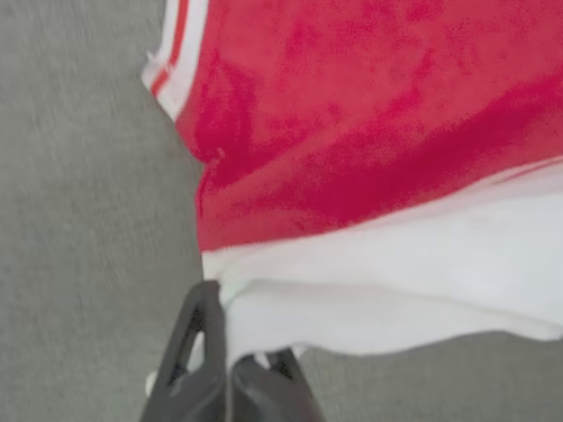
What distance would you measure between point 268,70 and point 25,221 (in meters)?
0.100

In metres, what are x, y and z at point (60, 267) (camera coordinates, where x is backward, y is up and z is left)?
(-0.189, -0.020, 0.078)

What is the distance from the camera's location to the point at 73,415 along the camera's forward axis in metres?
0.192

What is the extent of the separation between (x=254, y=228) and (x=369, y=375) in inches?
2.77

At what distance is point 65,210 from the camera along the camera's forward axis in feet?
0.619

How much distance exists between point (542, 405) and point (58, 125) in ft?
0.671

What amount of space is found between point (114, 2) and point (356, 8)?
8.5cm

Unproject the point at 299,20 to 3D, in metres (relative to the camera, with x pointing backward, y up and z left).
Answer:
(-0.186, 0.064, -0.006)

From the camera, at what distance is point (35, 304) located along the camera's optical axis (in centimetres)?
18.8

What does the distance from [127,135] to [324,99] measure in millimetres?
69

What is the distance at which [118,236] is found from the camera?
19.1 centimetres

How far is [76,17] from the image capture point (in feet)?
0.622

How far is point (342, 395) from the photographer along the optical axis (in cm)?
20.3

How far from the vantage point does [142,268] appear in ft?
0.629

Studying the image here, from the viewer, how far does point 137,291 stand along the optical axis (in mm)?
192

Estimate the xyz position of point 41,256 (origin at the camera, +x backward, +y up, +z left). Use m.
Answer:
(-0.188, -0.016, 0.085)

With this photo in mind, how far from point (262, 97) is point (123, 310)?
0.292 ft

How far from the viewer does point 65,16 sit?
0.189 meters
